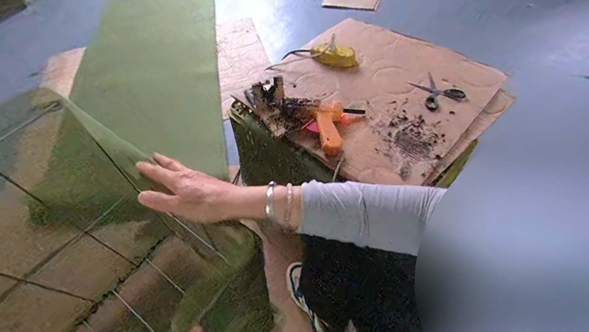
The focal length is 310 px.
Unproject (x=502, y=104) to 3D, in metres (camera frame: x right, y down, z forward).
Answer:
(0.525, -0.156, 0.774)

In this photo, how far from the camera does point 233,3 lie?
6.071 ft

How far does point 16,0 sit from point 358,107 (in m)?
2.388

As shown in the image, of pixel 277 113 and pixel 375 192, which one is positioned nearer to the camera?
pixel 375 192

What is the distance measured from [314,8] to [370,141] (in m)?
1.436

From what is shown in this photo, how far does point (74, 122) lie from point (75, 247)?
0.581 m

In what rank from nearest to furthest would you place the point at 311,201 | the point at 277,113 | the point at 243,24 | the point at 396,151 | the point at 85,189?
the point at 311,201 → the point at 396,151 → the point at 277,113 → the point at 85,189 → the point at 243,24

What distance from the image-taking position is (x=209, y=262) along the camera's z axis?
0.917 metres

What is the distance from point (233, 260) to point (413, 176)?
1.827 feet

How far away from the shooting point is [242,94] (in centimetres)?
84.9

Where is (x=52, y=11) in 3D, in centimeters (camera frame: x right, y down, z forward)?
(-163.9, -104.4, 208.0)

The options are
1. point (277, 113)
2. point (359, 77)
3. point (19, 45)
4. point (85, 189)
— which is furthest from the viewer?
point (19, 45)

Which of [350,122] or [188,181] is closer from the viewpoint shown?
[188,181]

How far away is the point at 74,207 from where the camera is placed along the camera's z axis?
0.961 meters

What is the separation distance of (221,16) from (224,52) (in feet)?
1.126

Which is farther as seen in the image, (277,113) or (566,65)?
(566,65)

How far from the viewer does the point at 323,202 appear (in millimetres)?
345

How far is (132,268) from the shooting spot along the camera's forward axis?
2.880 feet

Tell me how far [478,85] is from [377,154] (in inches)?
14.49

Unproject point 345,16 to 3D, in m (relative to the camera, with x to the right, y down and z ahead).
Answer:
(0.305, -0.891, 1.830)

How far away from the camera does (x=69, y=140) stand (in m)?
1.073

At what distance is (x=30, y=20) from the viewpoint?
2041mm

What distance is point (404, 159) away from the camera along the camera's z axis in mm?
682
